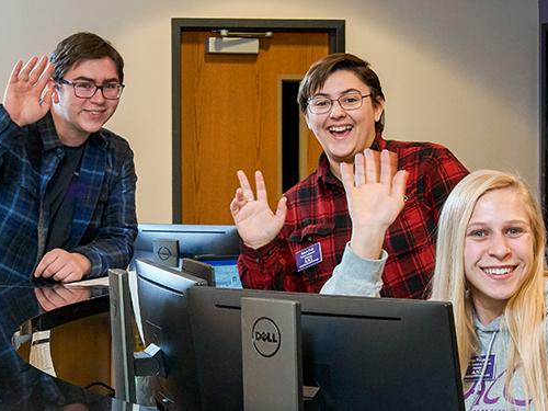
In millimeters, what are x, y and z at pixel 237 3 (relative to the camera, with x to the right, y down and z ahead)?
(-212, -1161, 7345)

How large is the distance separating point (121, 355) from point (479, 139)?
5726mm

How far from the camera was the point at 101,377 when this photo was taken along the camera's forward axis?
336cm

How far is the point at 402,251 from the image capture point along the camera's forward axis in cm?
299

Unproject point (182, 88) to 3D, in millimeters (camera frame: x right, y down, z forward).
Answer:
(-531, -680, 7384)

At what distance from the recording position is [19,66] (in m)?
3.15

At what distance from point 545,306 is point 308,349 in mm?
518

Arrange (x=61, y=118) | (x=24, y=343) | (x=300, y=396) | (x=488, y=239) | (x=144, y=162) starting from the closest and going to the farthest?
(x=300, y=396) → (x=488, y=239) → (x=24, y=343) → (x=61, y=118) → (x=144, y=162)

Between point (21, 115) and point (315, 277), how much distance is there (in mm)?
851

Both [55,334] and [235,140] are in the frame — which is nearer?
[55,334]

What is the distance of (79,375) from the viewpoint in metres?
3.27

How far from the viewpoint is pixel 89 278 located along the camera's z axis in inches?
137

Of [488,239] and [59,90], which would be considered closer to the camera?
[488,239]

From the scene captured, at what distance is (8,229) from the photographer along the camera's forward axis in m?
3.34

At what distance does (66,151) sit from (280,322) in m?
1.73

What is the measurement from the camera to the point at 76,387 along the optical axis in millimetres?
2122

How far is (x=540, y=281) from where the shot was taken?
2200mm

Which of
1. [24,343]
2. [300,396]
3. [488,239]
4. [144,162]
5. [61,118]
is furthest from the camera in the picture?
[144,162]

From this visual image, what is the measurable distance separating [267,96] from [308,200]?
4.44m

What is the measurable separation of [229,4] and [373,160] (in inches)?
200

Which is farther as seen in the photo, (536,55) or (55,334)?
(536,55)

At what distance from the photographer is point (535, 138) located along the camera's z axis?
7800mm

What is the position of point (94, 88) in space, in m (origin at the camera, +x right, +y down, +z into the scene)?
(-0.46, -0.30, 3.27)
